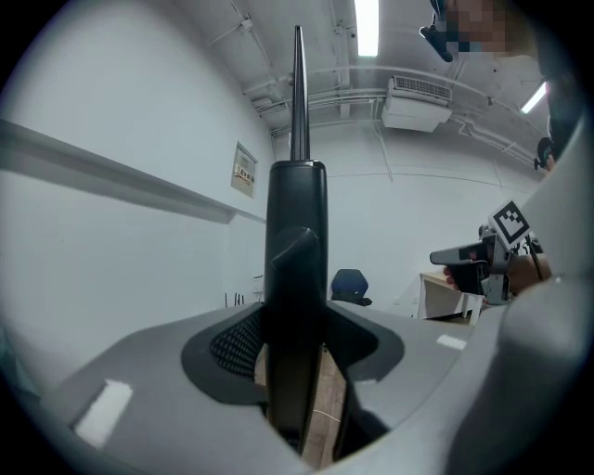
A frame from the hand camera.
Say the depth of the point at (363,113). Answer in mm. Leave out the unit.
1876
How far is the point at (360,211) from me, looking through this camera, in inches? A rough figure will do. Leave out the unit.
74
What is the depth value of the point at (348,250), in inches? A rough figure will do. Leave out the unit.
74
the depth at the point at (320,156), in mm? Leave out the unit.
2098
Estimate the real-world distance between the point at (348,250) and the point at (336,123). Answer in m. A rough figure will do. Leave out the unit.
2.15
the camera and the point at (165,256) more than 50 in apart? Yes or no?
No.
